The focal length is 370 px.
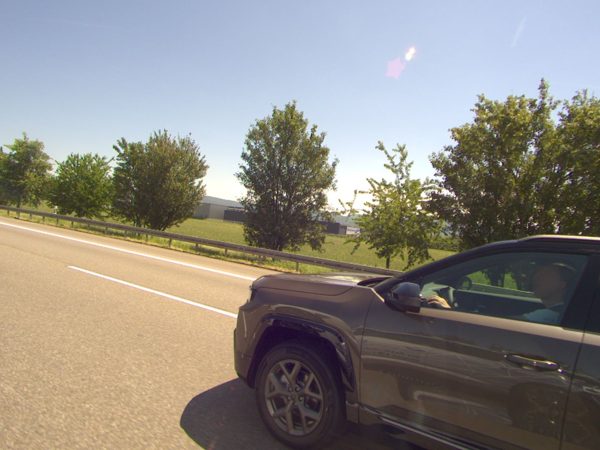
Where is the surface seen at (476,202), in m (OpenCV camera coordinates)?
(7.47, -0.90, 15.52)

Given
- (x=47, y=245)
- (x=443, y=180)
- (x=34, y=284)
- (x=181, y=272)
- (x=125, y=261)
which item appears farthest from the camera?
(x=443, y=180)

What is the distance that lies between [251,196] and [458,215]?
35.9ft

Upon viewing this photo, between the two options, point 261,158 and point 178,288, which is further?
point 261,158

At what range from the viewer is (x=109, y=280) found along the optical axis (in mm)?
8195

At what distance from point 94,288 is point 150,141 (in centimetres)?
2264

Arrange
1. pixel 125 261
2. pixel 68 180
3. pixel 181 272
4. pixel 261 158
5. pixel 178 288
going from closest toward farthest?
pixel 178 288 < pixel 181 272 < pixel 125 261 < pixel 261 158 < pixel 68 180

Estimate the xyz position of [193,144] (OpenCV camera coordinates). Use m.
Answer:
(-7.85, -5.70, 27.84)

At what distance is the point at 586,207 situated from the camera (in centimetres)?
1363

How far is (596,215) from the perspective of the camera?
13.1 metres

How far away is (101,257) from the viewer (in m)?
12.1

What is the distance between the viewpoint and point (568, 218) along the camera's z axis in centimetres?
1387

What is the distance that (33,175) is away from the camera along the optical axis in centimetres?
3912

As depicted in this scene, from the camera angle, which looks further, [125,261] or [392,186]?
[392,186]

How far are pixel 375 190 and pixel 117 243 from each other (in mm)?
13884

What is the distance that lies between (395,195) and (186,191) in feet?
47.8

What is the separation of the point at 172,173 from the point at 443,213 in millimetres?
17459

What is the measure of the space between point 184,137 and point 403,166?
1665 centimetres

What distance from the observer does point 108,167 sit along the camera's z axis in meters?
36.3

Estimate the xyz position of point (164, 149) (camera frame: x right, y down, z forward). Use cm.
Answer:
(-927, -498, 2576)

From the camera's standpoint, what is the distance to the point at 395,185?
1999 cm

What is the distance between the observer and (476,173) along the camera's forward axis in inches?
618

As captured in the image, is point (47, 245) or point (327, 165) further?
point (327, 165)
